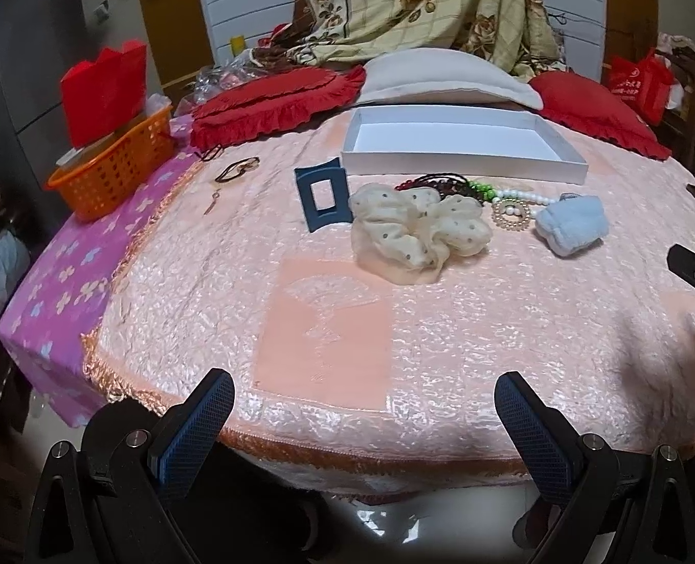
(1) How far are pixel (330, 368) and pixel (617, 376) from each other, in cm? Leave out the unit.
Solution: 21.5
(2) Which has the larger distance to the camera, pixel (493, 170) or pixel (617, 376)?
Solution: pixel (493, 170)
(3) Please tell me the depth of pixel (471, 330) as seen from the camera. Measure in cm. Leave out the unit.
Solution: 21.3
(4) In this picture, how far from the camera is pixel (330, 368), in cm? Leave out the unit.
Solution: 20.8
